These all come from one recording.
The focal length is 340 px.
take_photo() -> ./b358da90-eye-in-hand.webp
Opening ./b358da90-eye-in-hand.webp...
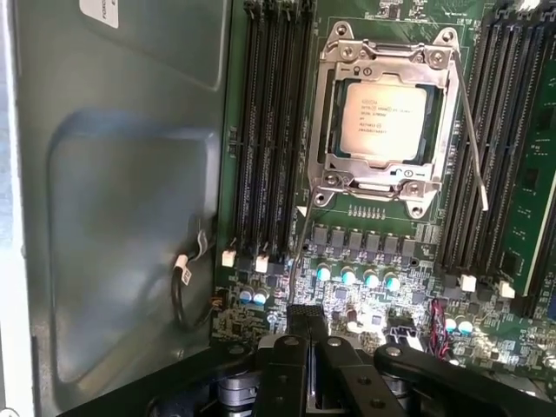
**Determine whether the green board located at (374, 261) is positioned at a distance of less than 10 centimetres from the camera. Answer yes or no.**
No

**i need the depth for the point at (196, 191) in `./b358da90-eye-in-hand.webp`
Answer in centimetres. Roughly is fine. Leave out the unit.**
19

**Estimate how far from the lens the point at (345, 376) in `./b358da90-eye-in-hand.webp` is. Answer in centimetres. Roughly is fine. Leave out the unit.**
9

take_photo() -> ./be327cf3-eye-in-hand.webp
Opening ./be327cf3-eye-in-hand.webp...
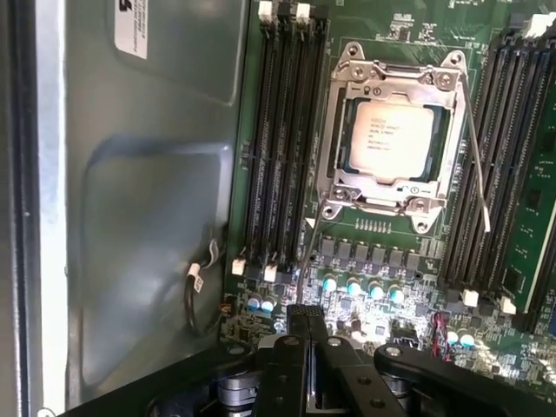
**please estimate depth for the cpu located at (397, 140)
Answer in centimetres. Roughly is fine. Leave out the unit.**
19

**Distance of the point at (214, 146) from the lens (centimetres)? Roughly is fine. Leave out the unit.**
19

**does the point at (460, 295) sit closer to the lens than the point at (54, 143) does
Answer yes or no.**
No

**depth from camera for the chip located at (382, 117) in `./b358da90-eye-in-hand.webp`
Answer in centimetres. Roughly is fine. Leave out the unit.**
18

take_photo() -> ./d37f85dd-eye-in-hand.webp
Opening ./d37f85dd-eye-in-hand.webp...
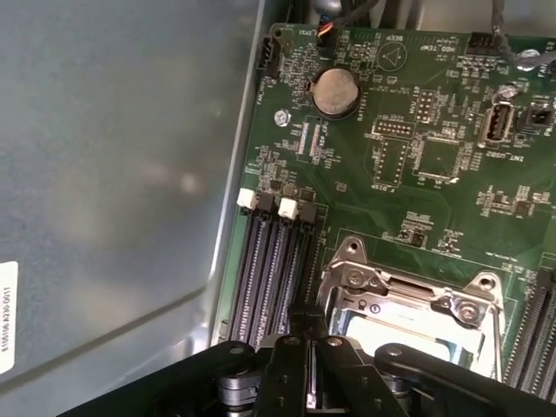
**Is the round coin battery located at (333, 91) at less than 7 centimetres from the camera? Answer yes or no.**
No

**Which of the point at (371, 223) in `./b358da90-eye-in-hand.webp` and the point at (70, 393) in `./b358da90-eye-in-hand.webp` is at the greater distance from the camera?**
point at (371, 223) in `./b358da90-eye-in-hand.webp`

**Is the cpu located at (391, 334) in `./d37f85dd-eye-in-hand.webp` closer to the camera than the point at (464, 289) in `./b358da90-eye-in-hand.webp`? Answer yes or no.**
Yes

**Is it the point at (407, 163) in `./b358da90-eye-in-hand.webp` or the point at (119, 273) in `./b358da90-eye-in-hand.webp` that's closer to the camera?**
point at (119, 273) in `./b358da90-eye-in-hand.webp`

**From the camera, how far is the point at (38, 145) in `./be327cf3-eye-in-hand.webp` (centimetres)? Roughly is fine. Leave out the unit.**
7

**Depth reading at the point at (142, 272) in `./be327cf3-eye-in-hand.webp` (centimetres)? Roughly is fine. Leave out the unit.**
14

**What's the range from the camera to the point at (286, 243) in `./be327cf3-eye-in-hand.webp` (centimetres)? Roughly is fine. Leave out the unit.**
22

